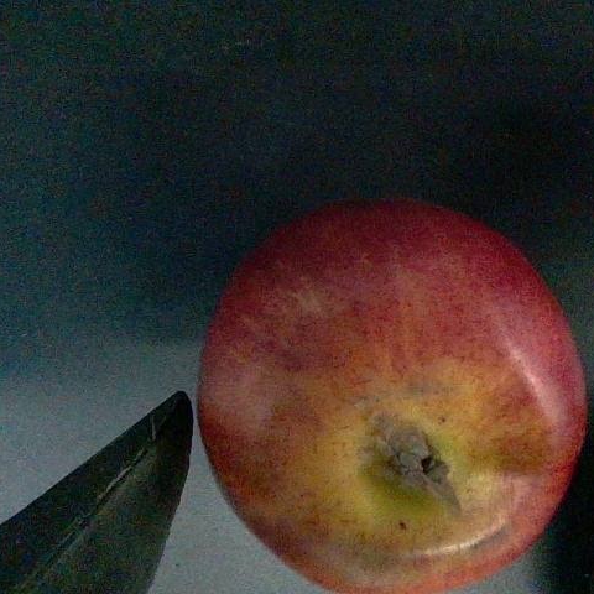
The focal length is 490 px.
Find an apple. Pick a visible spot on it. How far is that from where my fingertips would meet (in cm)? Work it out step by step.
Where the fingertips would meet: pixel (392, 413), depth ≈ 10.0 cm
Apple: pixel (390, 397), depth ≈ 7.0 cm
Forward = object depth − fingertip depth = 7.0 − 10.0 = -3.0 cm
Right of the fingertips ≈ -0.3 cm
Down from the fingertips ≈ -0.9 cm
Total distance = √(forward² + right² + down²) = √((-3.0)² + (-0.3)² + (-0.9)²) = 3.1 cm
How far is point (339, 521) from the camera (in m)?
0.07
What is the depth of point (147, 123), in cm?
12.7
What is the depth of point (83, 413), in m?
0.13
